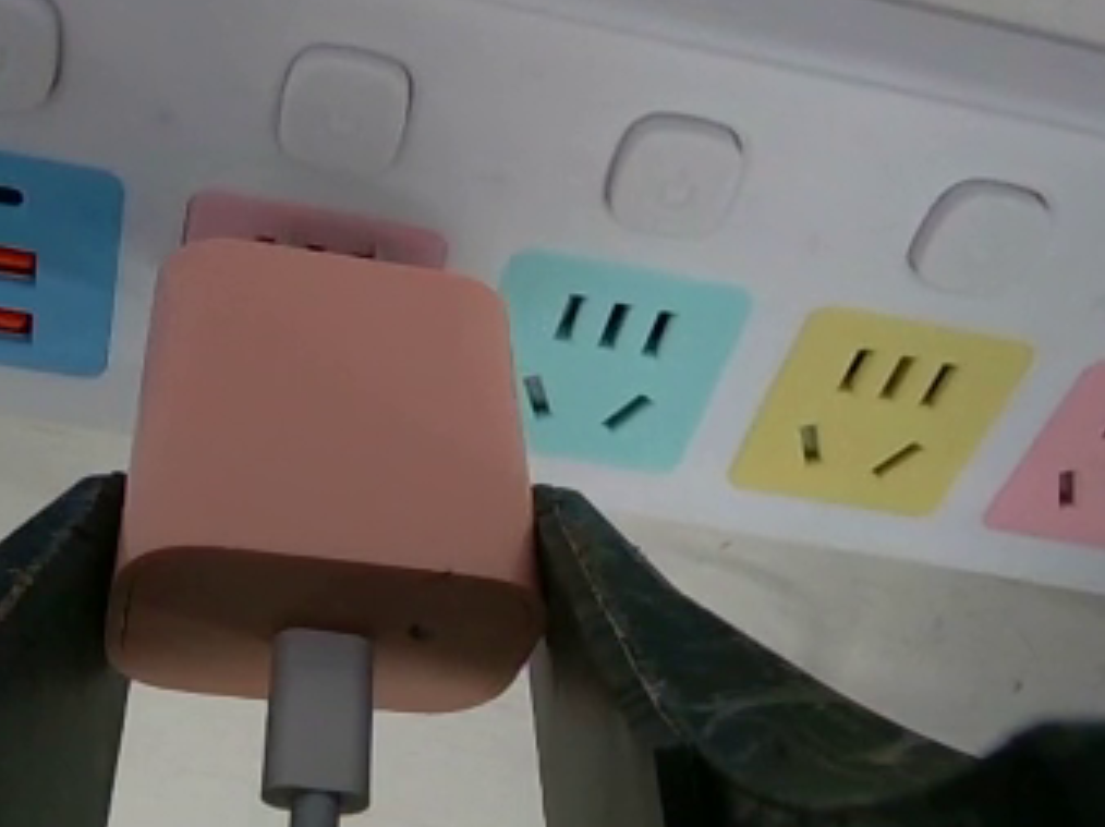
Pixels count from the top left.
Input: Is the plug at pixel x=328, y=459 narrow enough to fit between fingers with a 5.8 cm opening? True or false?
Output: True
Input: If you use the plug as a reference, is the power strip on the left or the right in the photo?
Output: right
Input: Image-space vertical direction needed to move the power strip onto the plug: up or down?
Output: down
